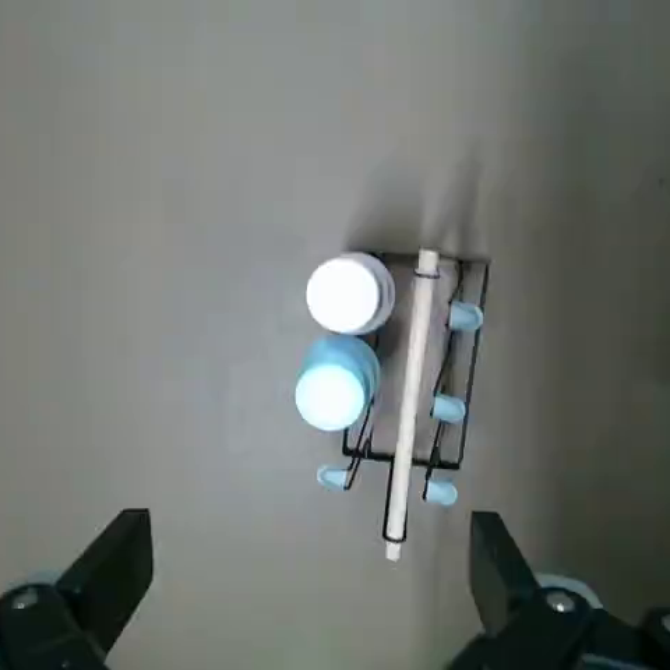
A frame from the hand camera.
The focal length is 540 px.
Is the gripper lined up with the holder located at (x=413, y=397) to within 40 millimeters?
No

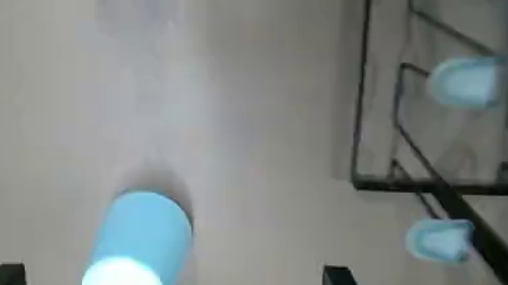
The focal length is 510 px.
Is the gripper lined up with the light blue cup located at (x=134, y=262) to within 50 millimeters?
No

